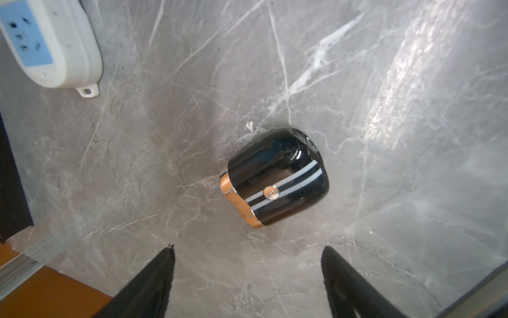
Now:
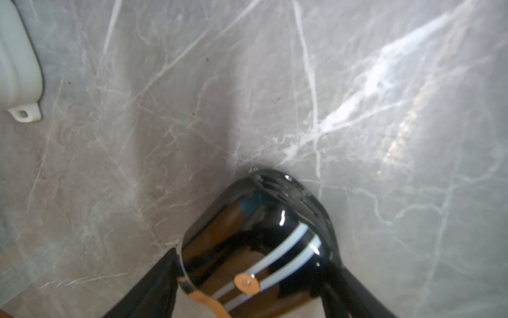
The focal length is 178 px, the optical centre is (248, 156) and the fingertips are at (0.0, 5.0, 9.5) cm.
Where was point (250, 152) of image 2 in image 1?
[247, 110]
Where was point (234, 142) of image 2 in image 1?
[236, 104]
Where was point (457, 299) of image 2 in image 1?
[380, 201]
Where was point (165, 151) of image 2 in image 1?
[190, 114]
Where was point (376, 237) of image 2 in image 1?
[328, 163]
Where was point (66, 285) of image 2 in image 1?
[107, 232]
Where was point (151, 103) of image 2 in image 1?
[181, 79]
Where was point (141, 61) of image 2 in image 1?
[174, 51]
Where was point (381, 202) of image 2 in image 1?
[328, 138]
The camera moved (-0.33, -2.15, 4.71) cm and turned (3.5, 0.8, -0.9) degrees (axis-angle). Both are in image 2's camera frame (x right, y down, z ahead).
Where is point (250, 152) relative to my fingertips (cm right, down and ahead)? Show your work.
Same point in image 1: (247, 110)
Lens distortion: small, but non-square pixels can throw off triangulation
Depth by eye ≈ 8.4 cm
Right of the camera = (x - centre x) · depth / focal length = (250 - 248) · 8.4 / 178 = 0.1 cm
Down from the camera = (y - centre y) · depth / focal length = (152 - 156) · 8.4 / 178 = -0.2 cm
Offset = (right, down, depth) - fingertips = (0.1, -0.2, 8.4) - (0.0, 5.0, 9.5) = (0.1, -5.2, -1.1) cm
Between the fingers? no
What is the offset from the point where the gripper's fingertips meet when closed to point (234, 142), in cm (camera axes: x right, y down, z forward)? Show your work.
Same point in image 1: (236, 104)
Lens distortion: small, but non-square pixels can throw off triangulation
Depth by eye ≈ 8.5 cm
Right of the camera = (x - centre x) · depth / focal length = (234 - 248) · 8.5 / 178 = -0.7 cm
Down from the camera = (y - centre y) · depth / focal length = (142 - 156) · 8.5 / 178 = -0.7 cm
Offset = (right, down, depth) - fingertips = (-0.7, -0.7, 8.5) - (0.0, 5.0, 9.5) = (-0.7, -5.7, -1.0) cm
Between the fingers? no
